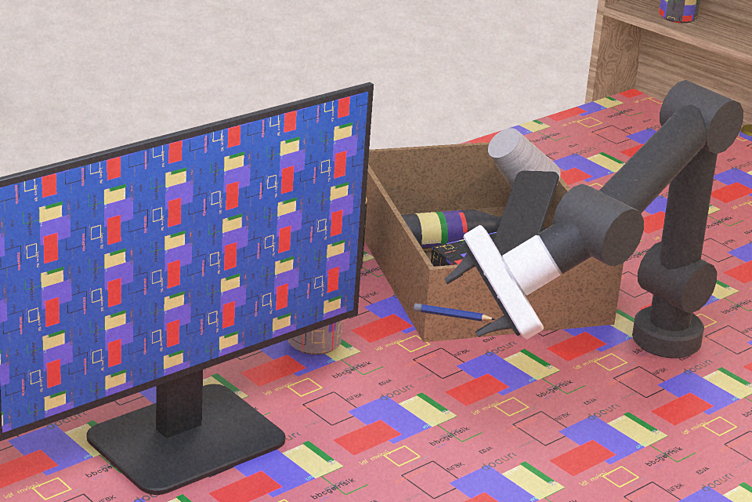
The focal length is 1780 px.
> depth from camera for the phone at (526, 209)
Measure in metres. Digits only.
2.67
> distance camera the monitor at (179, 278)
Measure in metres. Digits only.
2.19
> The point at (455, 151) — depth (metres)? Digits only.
2.90
